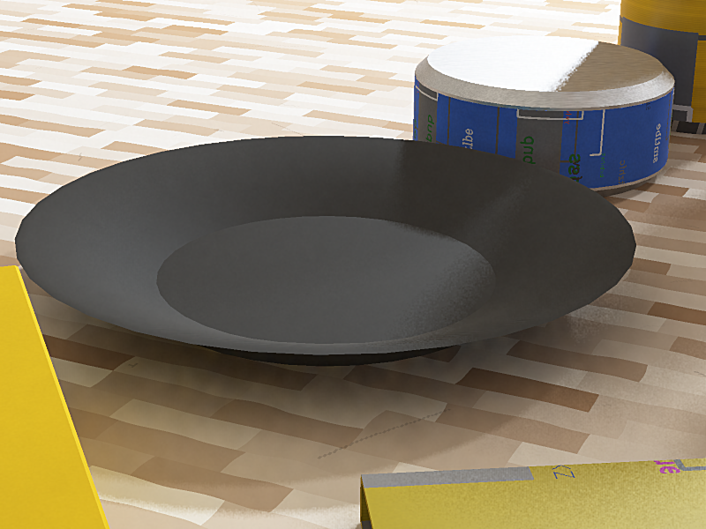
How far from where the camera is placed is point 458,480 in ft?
0.85

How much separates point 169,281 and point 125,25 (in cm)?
33.3

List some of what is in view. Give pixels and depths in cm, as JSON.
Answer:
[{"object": "plate", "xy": [325, 247], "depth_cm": 39.0}]

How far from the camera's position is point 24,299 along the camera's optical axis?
0.28 meters

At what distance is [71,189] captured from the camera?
39.1cm

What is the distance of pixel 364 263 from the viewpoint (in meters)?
0.38

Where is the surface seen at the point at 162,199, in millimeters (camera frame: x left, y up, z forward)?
(54, 19, 403)

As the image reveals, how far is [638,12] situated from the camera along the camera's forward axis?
0.50m

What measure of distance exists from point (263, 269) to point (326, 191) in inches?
2.11

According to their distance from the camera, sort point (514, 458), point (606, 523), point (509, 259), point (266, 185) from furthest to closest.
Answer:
point (266, 185)
point (509, 259)
point (514, 458)
point (606, 523)

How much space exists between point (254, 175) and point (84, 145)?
0.311 ft

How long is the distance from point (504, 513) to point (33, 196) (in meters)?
0.24

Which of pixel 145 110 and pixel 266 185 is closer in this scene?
pixel 266 185

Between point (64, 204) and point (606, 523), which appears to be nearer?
point (606, 523)

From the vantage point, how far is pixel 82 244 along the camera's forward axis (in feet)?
1.20

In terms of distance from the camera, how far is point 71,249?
0.36 metres

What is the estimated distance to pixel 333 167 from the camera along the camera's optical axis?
1.402ft

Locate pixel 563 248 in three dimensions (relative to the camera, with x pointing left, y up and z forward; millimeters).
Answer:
(-55, 4, 368)
